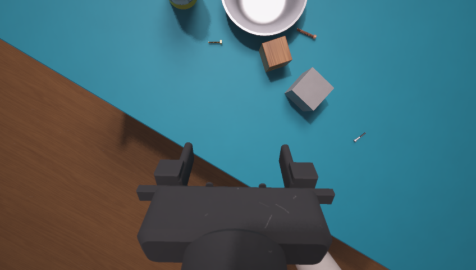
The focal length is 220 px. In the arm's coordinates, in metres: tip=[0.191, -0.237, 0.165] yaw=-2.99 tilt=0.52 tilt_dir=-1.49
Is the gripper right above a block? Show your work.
Block: at (275, 54)
Where the gripper would land: (232, 133)
Error right in the picture ~ 0.066 m
Error up in the picture ~ 0.134 m
Picture right, in the arm's axes = (cos(yaw), sin(yaw)) = (cos(-2.99), sin(-2.99)) = (-0.989, -0.151)
Picture up, in the arm's axes = (-sin(yaw), cos(yaw)) = (0.151, -0.989)
Move = error right * picture right + error up * picture up = 0.066 * (-0.989, -0.151) + 0.134 * (0.151, -0.989) = (-0.045, -0.142) m
New position = tip + move = (0.191, -0.237) + (-0.045, -0.142) = (0.146, -0.379) m
Distance to move = sqrt((-0.045)**2 + (-0.142)**2) = 0.149 m
Lined up (within 0.02 m)? 0.149 >= 0.02, so no
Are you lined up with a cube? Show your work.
Cube: at (309, 90)
Where the gripper would land: (232, 133)
Error right in the picture ~ 0.121 m
Error up in the picture ~ 0.076 m
Picture right, in the arm's axes = (cos(yaw), sin(yaw)) = (cos(-2.99), sin(-2.99)) = (-0.989, -0.151)
Picture up, in the arm's axes = (-sin(yaw), cos(yaw)) = (0.151, -0.989)
Move = error right * picture right + error up * picture up = 0.121 * (-0.989, -0.151) + 0.076 * (0.151, -0.989) = (-0.108, -0.093) m
New position = tip + move = (0.191, -0.237) + (-0.108, -0.093) = (0.083, -0.330) m
Distance to move = sqrt((-0.108)**2 + (-0.093)**2) = 0.143 m
Lined up (within 0.02 m)? 0.143 >= 0.02, so no
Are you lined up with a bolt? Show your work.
Bolt: at (216, 42)
Where the gripper would land: (232, 133)
Error right in the picture ~ -0.031 m
Error up in the picture ~ 0.161 m
Picture right, in the arm's axes = (cos(yaw), sin(yaw)) = (cos(-2.99), sin(-2.99)) = (-0.989, -0.151)
Picture up, in the arm's axes = (-sin(yaw), cos(yaw)) = (0.151, -0.989)
Move = error right * picture right + error up * picture up = -0.031 * (-0.989, -0.151) + 0.161 * (0.151, -0.989) = (0.055, -0.155) m
New position = tip + move = (0.191, -0.237) + (0.055, -0.155) = (0.246, -0.392) m
Distance to move = sqrt(0.055**2 + (-0.155)**2) = 0.164 m
Lined up (within 0.02 m)? 0.164 >= 0.02, so no
